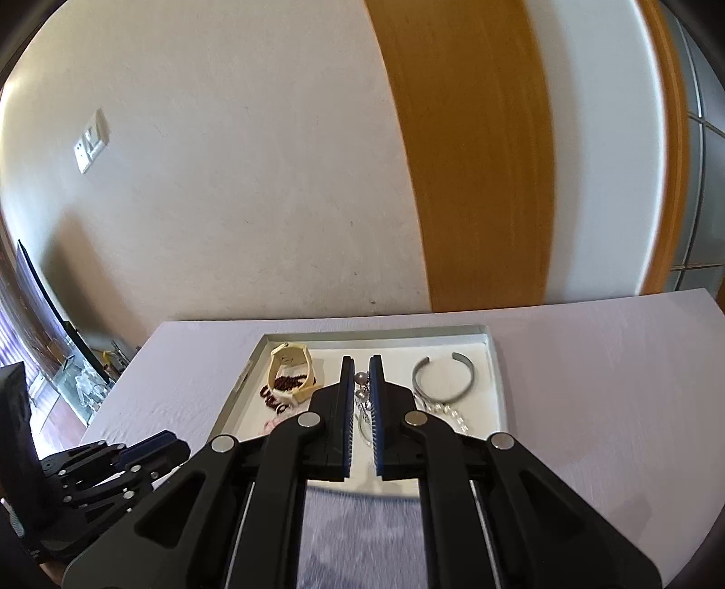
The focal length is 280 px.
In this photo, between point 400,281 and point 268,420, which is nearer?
point 268,420

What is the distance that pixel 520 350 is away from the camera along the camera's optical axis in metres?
0.281

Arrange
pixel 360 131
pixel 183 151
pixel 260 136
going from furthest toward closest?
pixel 183 151
pixel 260 136
pixel 360 131

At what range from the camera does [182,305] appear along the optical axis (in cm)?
52.6

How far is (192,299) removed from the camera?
50.2 centimetres

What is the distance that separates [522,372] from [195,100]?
20.76 inches

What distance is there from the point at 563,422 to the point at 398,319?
25.3cm

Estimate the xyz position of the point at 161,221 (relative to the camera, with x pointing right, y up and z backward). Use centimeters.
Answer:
(-35.8, 13.2, -39.6)

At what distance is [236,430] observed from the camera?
0.283 m

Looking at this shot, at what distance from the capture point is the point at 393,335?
332 mm

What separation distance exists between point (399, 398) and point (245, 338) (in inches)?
15.54

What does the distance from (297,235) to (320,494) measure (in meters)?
0.311

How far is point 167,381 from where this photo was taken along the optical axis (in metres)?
0.381

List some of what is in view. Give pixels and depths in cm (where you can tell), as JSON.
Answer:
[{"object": "cream wristwatch", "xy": [290, 367], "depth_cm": 35.2}, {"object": "open grey metal cuff bangle", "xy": [444, 381]}]

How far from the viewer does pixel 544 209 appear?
0.831 ft

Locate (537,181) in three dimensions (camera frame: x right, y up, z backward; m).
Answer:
(0.189, 0.122, -0.237)

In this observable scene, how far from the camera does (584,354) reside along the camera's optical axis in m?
0.242

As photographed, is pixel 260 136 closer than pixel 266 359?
Yes
